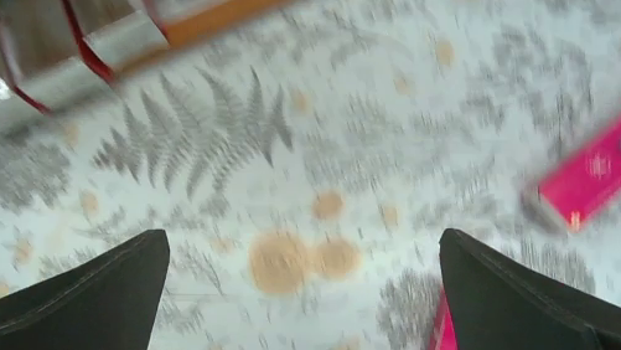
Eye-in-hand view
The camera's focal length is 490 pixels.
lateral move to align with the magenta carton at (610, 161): 7.8 in right
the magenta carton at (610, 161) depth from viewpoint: 12.4 in
